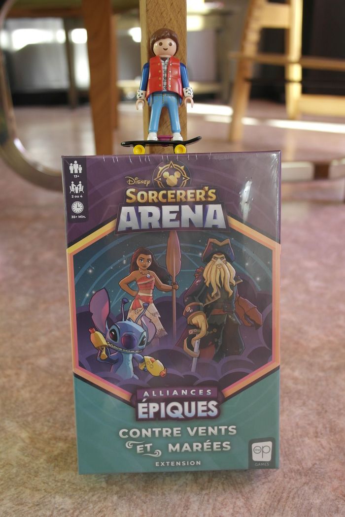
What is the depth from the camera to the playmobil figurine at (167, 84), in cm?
32.0
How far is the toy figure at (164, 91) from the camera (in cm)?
32.0
